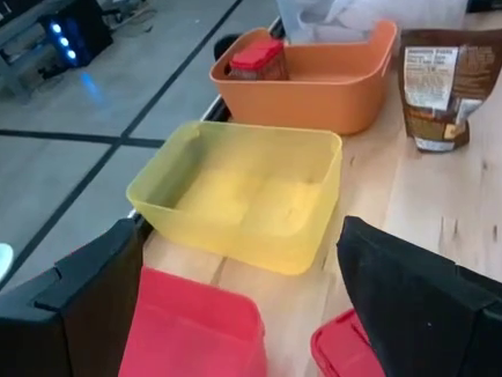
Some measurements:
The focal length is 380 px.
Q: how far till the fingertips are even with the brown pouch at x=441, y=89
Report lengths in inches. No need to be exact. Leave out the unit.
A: 10
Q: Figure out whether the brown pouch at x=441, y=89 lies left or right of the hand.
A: right
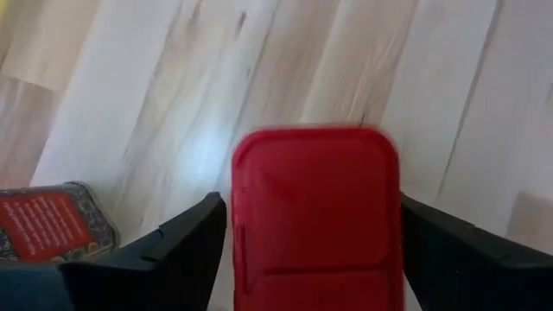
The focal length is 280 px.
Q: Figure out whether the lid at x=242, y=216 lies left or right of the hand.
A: left
